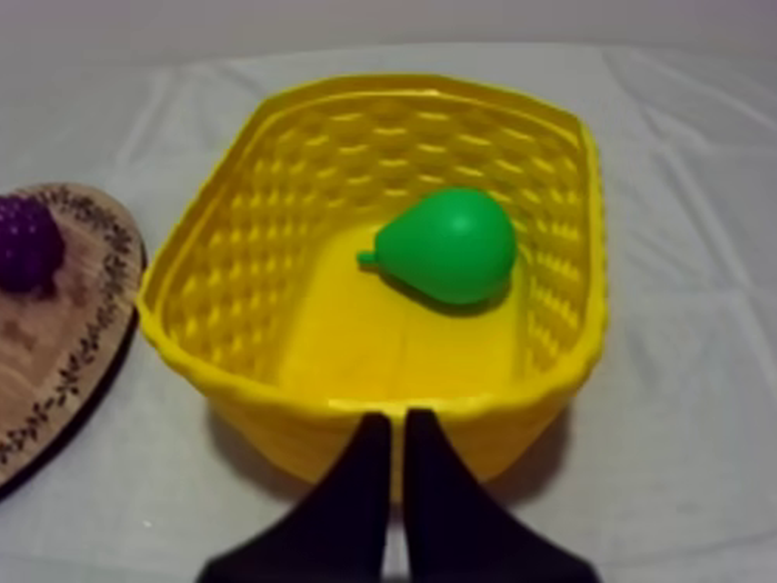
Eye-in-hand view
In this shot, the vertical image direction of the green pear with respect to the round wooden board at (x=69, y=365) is up.
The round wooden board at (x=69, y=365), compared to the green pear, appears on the left side in the image.
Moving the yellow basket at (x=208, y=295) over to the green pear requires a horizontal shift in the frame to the right.
